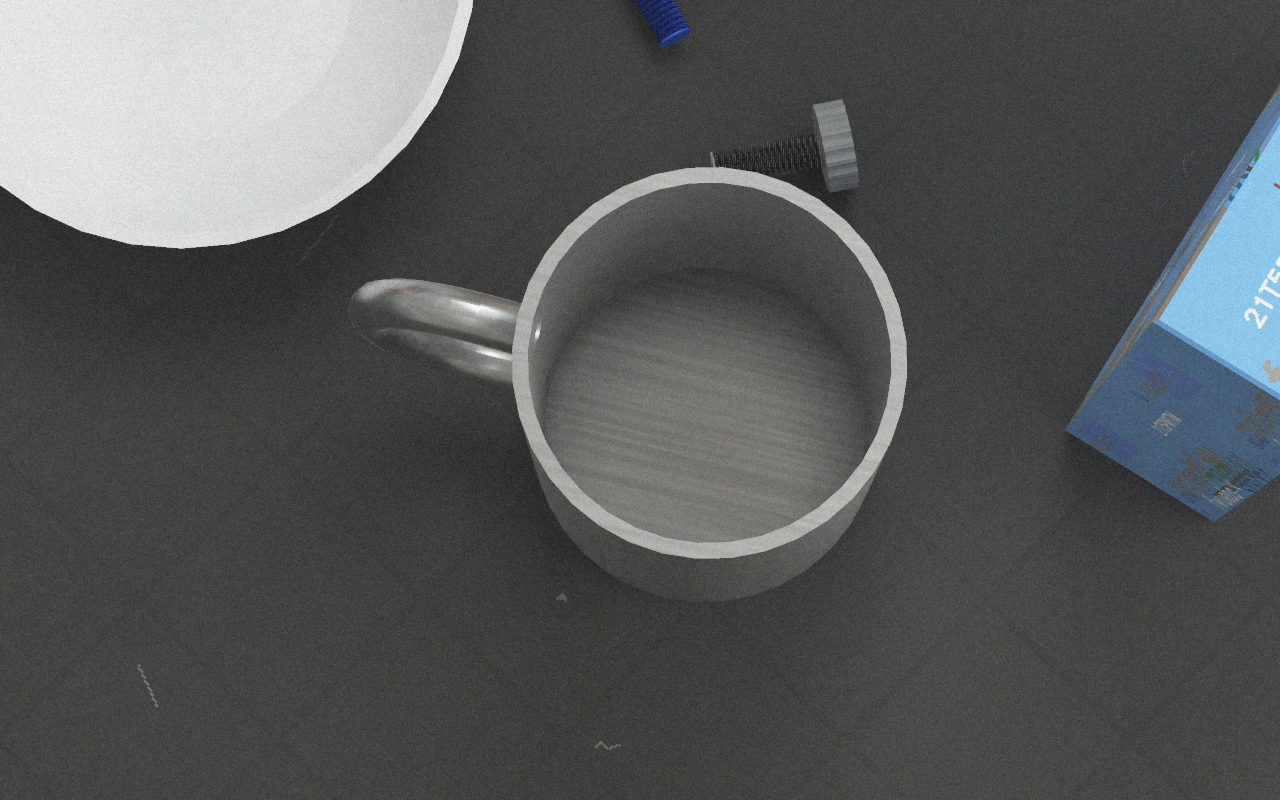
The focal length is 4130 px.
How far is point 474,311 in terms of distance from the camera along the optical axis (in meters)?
0.794

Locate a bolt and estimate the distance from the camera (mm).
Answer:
(805, 151), 881 mm

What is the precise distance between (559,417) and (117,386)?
0.095 meters

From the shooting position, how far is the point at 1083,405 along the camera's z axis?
849 mm

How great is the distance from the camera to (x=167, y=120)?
891mm

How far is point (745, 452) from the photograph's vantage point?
2.890 ft

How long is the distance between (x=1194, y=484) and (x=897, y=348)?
102mm

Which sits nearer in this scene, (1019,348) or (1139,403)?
(1139,403)

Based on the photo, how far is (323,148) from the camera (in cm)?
87.9

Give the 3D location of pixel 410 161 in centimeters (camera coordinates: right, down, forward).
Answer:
(-5.0, -5.2, 89.3)

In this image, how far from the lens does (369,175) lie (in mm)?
859

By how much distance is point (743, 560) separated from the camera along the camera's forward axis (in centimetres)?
78.5

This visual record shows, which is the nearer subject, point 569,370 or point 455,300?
point 455,300

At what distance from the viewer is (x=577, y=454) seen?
2.891 ft

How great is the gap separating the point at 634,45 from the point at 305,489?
0.120m

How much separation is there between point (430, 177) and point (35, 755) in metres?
0.150

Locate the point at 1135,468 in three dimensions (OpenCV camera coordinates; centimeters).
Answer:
(10.5, 1.5, 87.7)
